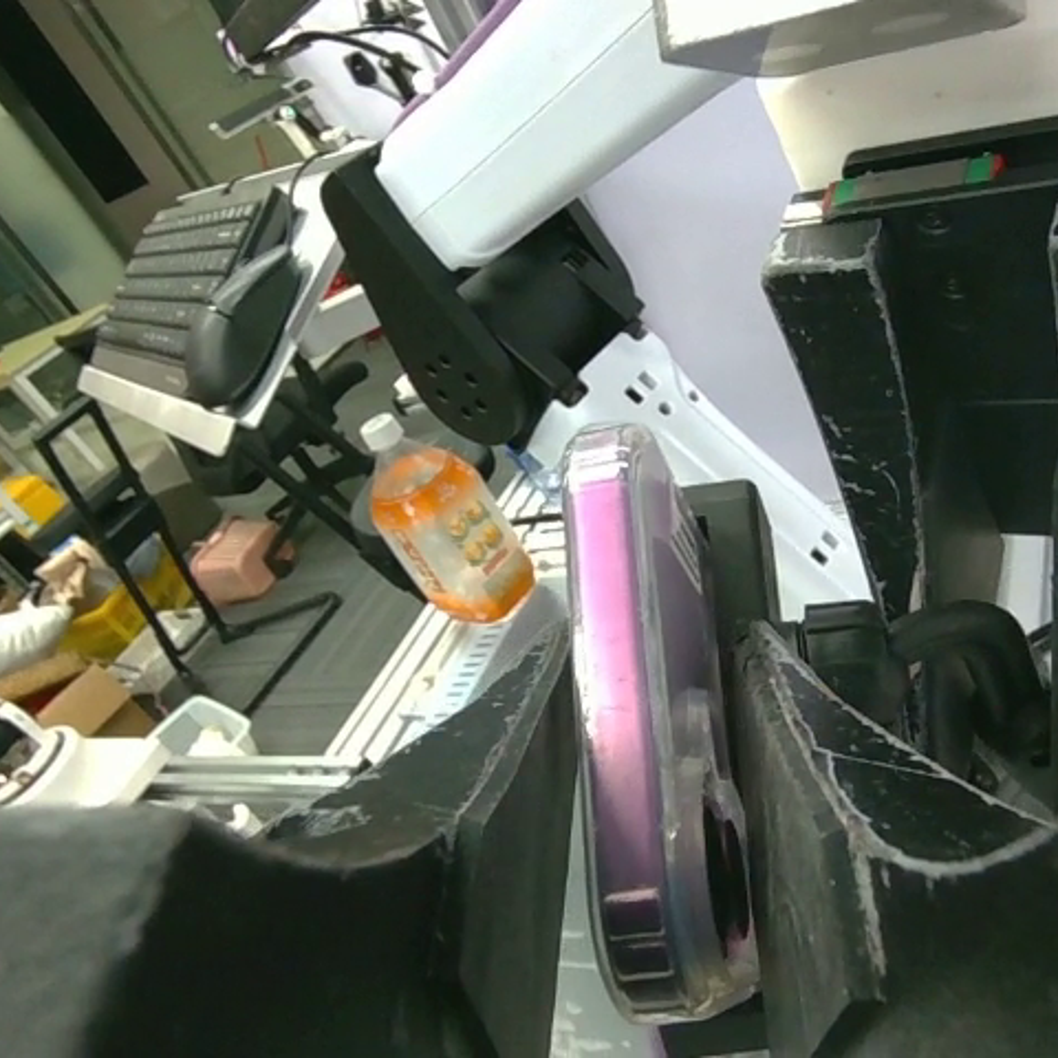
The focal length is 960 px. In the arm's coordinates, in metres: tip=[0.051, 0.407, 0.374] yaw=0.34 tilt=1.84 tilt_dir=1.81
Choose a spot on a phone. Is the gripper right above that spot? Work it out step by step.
Phone: pixel (640, 728)
Where the gripper would land: (657, 639)
Offset right in the picture ≈ 0.003 m
Offset up in the picture ≈ -0.031 m
Picture right, in the arm's axes = (cos(yaw), sin(yaw)) = (cos(0.34), sin(0.34)) = (0.943, 0.333)
Picture up, in the arm's axes = (-sin(yaw), cos(yaw)) = (-0.333, 0.943)
Move = offset right * picture right + offset up * picture up = 0.003 * (0.943, 0.333) + (-0.031) * (-0.333, 0.943) = (0.013, -0.028) m
Goal = tip + move = (0.051, 0.407) + (0.013, -0.028) = (0.064, 0.379) m
Distance to move = sqrt(0.013^2 + (-0.028)^2) = 0.031 m
Lined up (within 0.02 m)? 0.031 >= 0.02, so no
